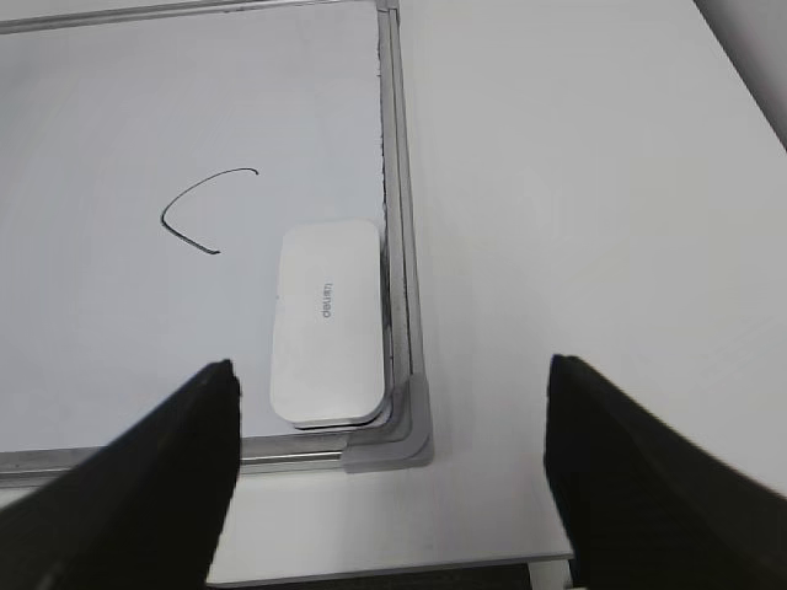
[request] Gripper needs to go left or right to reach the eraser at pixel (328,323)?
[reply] Left.
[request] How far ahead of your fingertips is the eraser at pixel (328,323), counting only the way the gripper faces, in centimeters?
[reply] 19.3 cm.
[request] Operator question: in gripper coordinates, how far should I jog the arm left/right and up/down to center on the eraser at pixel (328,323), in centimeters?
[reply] 3.1 cm to the left, then 9.1 cm down.
